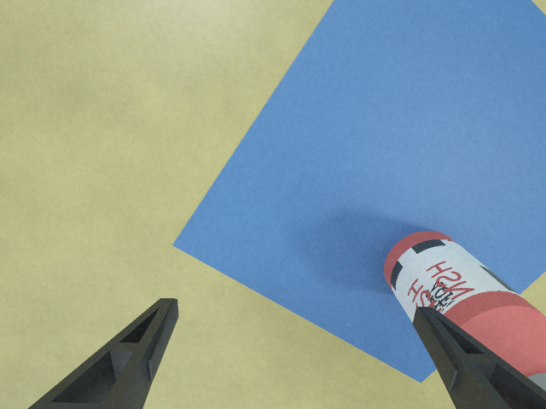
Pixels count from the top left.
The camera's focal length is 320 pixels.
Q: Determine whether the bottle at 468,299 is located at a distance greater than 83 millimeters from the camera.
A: yes
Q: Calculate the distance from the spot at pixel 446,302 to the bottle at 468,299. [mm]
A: 12 millimeters
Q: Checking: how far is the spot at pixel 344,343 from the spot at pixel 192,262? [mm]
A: 157 millimeters
